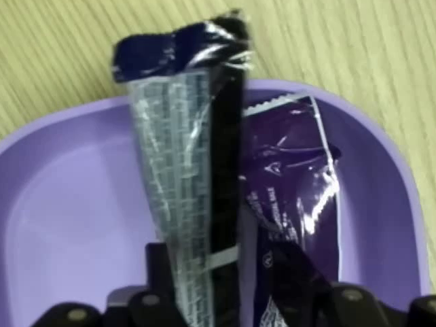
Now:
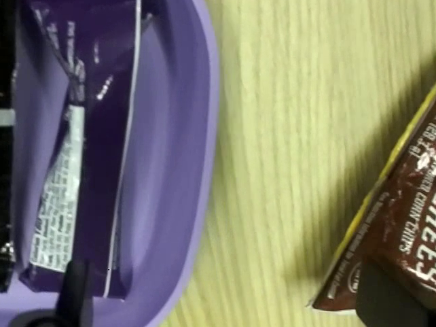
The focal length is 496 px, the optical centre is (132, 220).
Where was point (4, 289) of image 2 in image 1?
out of view
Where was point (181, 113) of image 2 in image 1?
[368, 232]
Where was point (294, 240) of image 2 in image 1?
out of view
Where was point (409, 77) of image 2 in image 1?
out of view
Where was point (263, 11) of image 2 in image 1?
[422, 120]
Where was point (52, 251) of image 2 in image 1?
out of view
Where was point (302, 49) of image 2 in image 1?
out of view
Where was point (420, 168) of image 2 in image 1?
out of view
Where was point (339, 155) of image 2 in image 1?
out of view
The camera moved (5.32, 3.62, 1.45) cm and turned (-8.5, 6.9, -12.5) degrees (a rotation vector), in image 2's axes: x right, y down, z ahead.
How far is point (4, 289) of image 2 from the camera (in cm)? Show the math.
Same point in image 1: out of view, so can't triangulate
Depth by eye: about 21.5 cm
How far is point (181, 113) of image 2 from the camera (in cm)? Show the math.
Same point in image 1: (368, 232)
Lens distortion: small
With the camera's turn undone = (368, 232) rotated by (8.5, -6.9, 12.5) degrees = (299, 202)
Disparity in x = 299 - 181 = 118 px
Pixels from centre = 299 - 132 = 167 px
Depth = (focal length * move right - pixels from centre * move ahead) / disparity = (496 * 5.32 - 167 * 1.45) / 118 = (2638.72 - 242.15) / 118 = 2396.57 / 118 = 20.3 cm
